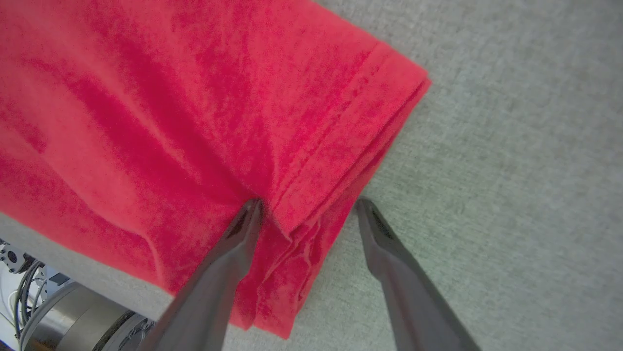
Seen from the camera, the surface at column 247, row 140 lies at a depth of 9.0 centimetres.
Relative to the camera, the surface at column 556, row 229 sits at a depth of 8.6 centimetres.
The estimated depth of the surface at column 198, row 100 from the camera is 9.0 centimetres.
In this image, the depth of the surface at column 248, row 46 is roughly 8.2 centimetres.
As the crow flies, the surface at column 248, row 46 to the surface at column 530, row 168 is 10.8 centimetres.
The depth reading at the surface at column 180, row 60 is 8.6 centimetres.
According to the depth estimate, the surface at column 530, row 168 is 8.2 centimetres from the camera.
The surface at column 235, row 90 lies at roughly 8.7 centimetres from the camera.
